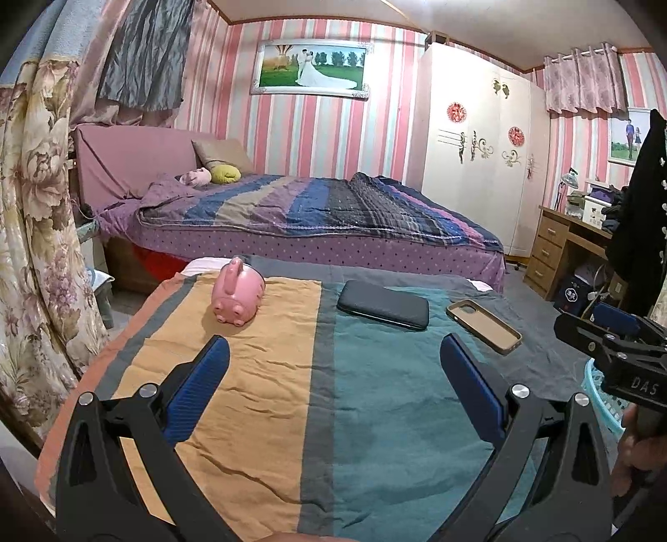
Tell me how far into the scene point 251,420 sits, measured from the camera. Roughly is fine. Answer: 9 inches.
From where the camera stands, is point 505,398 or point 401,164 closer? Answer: Point 505,398.
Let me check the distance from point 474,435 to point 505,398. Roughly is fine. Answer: 9 inches.
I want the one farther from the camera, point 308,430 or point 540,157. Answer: Point 540,157.
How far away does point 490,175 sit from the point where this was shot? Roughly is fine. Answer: 84 inches.
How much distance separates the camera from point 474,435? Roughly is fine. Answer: 8 inches.
